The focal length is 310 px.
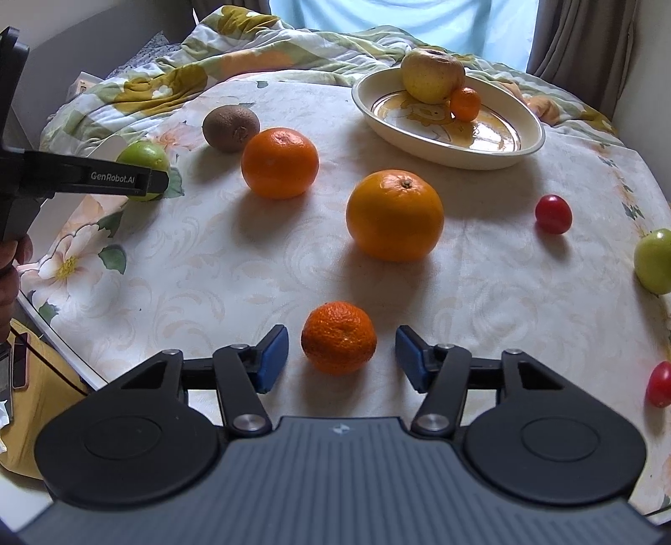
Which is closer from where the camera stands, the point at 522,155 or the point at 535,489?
the point at 535,489

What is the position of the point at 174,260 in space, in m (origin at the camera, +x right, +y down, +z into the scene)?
(-0.115, 0.001, 0.197)

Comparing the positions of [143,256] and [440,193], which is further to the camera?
[440,193]

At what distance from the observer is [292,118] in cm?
30.5

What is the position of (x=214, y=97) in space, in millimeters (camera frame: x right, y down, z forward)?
(-167, -217, 355)

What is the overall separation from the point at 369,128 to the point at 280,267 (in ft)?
0.584

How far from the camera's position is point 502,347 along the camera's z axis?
157 mm

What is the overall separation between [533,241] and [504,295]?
2.39 inches

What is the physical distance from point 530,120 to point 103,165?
1.215 feet

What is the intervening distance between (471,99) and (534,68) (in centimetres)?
126.5

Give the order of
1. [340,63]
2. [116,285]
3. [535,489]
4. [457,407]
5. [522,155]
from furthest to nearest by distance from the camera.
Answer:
[340,63], [522,155], [116,285], [457,407], [535,489]

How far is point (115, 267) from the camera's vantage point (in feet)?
0.638

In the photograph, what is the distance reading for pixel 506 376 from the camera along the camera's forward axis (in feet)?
0.237

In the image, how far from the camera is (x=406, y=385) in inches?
5.81

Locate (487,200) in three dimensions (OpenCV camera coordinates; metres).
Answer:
(0.118, -0.048, 0.227)

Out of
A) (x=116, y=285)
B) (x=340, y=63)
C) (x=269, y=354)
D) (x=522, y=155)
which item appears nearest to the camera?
(x=269, y=354)

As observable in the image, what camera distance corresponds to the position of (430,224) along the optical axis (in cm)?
16.8

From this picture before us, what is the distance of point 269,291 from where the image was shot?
0.597 ft

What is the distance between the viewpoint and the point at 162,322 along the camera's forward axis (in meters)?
0.169

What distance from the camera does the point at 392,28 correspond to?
3.407ft

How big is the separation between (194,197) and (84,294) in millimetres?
122

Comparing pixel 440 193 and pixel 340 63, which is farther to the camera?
pixel 340 63

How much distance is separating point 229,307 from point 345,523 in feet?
0.516
